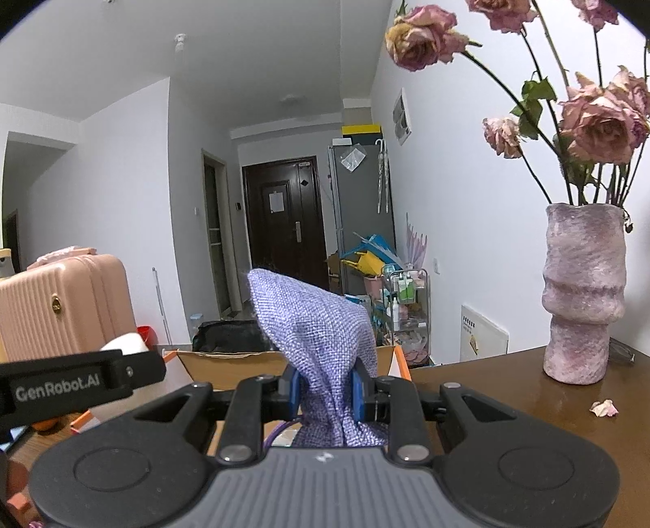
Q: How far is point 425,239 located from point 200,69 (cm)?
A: 259.6 centimetres
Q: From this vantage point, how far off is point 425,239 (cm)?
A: 182.1 centimetres
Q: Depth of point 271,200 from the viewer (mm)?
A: 4479 millimetres
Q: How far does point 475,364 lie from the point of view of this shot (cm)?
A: 42.2 centimetres
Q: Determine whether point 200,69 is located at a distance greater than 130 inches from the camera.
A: no
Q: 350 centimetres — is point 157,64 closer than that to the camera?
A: yes
